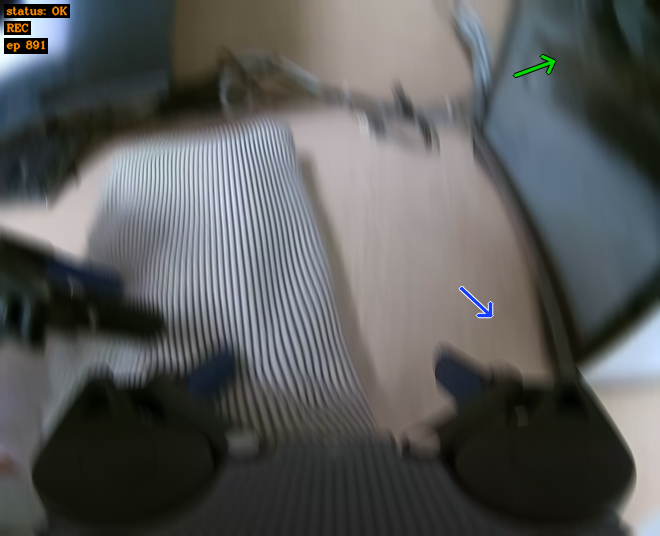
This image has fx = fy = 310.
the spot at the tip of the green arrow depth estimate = 18.4 centimetres
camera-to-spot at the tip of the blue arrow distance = 20.7 centimetres
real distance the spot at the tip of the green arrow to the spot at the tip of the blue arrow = 26.3 centimetres
